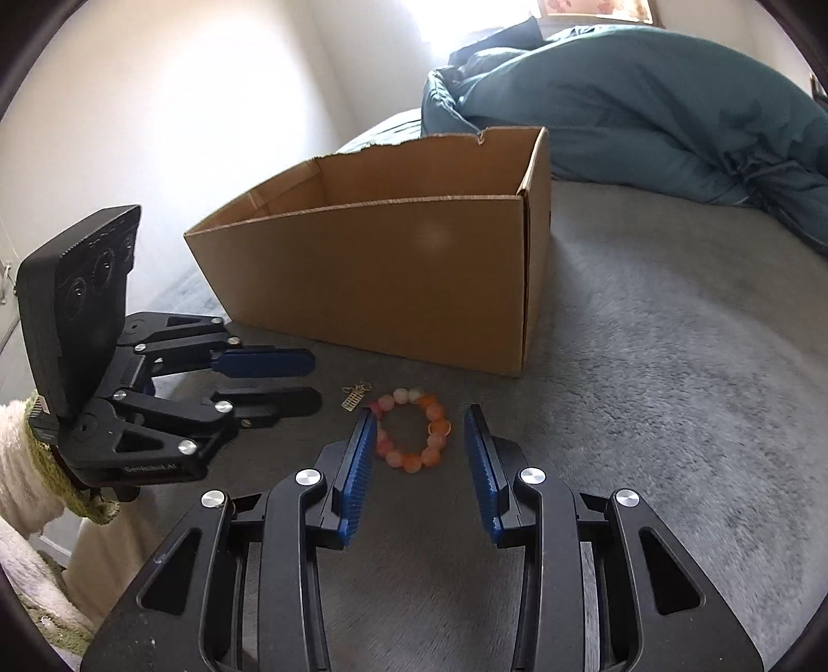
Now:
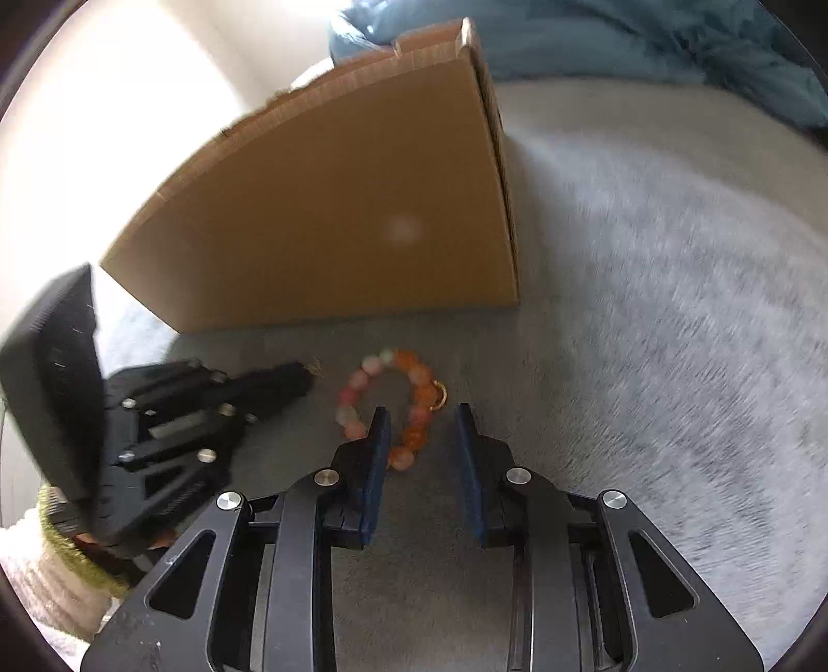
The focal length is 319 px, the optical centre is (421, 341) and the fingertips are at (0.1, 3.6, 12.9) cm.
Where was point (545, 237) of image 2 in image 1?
[555, 329]
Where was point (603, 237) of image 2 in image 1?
[601, 338]
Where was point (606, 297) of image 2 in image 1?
[587, 386]
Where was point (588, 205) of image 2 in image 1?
[598, 310]
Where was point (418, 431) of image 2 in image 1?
[430, 451]
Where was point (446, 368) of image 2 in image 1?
[455, 410]
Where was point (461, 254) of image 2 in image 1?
[485, 327]
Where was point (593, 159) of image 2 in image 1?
[616, 271]
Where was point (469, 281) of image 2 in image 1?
[487, 350]
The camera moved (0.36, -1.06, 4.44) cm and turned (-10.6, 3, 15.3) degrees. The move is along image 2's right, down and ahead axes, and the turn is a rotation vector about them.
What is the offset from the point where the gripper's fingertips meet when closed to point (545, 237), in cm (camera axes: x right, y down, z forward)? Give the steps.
Match in image 1: (555, 329)
Lens distortion: small
With the camera's turn undone = (555, 329) rotated by (10.6, -3, -15.3) degrees = (524, 237)
Parallax in x = 524 - 545 = -21 px
Pixels from centre = 524 - 421 = 103 px
Depth = (focal length × move right - pixels from centre × move ahead) / parallax = (319 × 0.36 - 103 × 4.44) / (-21) = (114.84 - 457.32) / (-21) = -342.48 / (-21) = 16.3 cm
Right of the camera ≈ 7.0 cm
Down from the camera ≈ -5.9 cm
Offset = (right, down, depth) - fingertips = (7.0, -5.9, 16.3) - (0.1, 3.6, 12.9) = (6.9, -9.5, 3.4) cm
Between the fingers? no
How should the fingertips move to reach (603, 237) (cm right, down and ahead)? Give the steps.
Match in image 1: (601, 338)
Lens distortion: too large to triangulate
Depth ≈ 14.1 cm
Right of the camera ≈ 9.5 cm
Down from the camera ≈ -5.5 cm
Offset = (right, down, depth) - fingertips = (9.5, -5.5, 14.1) - (0.1, 3.6, 12.9) = (9.4, -9.1, 1.2) cm
Between the fingers? no
